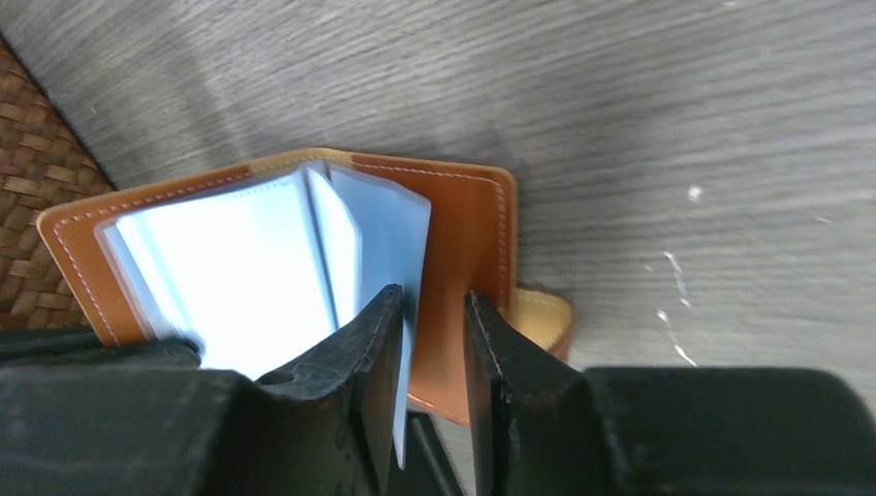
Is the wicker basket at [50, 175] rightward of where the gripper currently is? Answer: no
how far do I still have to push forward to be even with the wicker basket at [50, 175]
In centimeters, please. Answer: 9 centimeters forward.
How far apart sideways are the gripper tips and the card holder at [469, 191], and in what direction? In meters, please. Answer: My estimate is 0.01 meters right.
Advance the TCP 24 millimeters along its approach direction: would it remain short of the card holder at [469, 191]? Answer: no
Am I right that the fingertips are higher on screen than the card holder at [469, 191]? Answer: No.
